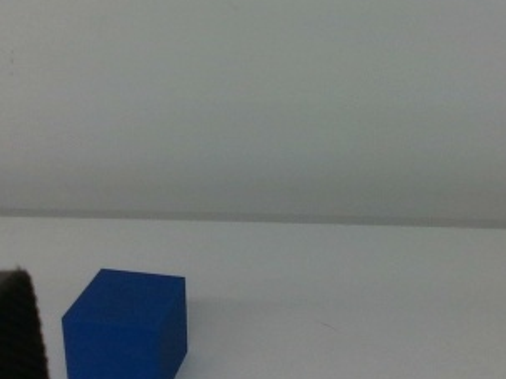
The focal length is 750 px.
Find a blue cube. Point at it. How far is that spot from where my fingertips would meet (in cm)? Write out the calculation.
Where the fingertips would meet: pixel (342, 336), depth ≈ 11.9 cm
Blue cube: pixel (124, 321), depth ≈ 40.0 cm
Forward = object depth - fingertip depth = 40.0 - 11.9 = 28.1 cm
Right of the fingertips ≈ -9.8 cm
Down from the fingertips ≈ 6.8 cm
Straight-line distance = √(forward² + right² + down²) = √(28.1² + (-9.8)² + 6.8²) = 30.5 cm
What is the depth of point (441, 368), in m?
0.444
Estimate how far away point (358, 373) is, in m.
0.437
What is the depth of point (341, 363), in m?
0.445
